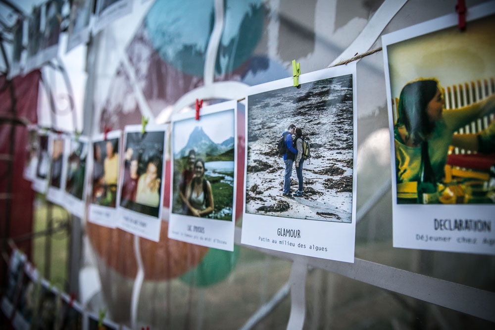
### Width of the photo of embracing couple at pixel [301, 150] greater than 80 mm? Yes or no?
yes

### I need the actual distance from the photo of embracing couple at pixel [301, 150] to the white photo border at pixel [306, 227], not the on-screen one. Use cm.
6.6 cm

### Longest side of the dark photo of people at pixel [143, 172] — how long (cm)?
10.3 cm

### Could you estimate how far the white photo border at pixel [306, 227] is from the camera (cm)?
28.1 cm

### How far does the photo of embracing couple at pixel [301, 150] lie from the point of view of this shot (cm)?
29.0 cm

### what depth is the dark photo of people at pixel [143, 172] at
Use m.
0.428 m

